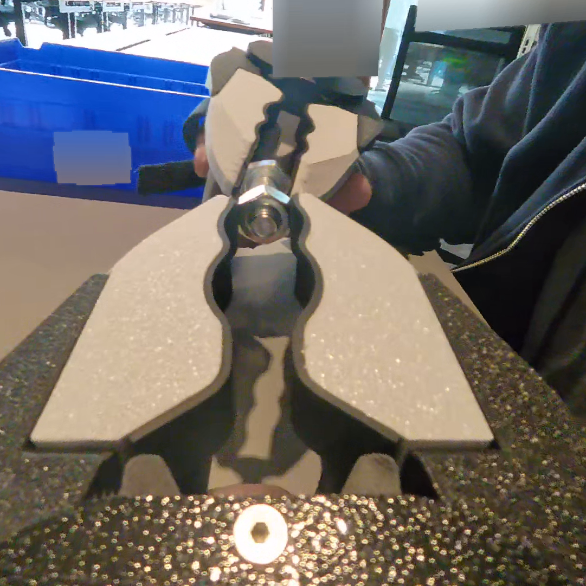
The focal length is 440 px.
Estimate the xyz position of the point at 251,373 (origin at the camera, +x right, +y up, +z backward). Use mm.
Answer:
(-26, -42, -250)

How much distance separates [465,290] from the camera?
1.281 ft

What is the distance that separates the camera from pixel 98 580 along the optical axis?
4.8cm

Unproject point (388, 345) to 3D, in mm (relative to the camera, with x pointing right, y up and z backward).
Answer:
(16, -8, -80)

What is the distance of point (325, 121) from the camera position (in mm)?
202

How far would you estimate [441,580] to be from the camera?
51 millimetres

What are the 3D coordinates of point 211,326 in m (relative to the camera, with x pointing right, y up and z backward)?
(-0.016, -0.005, -0.081)

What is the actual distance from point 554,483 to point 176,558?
49mm

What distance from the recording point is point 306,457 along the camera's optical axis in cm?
21.5

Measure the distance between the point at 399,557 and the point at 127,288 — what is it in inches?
2.55

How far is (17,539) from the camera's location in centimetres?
5.0

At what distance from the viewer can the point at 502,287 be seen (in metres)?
0.363

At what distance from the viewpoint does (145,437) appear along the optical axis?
6.5cm

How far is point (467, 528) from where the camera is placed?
5.5 centimetres
